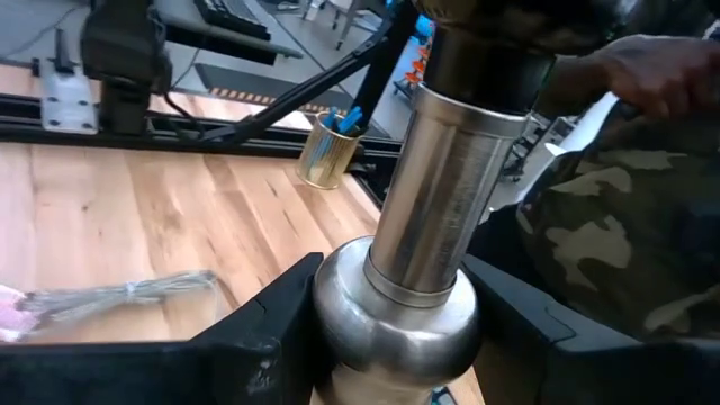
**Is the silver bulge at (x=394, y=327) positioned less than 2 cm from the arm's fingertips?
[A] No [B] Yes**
[A]

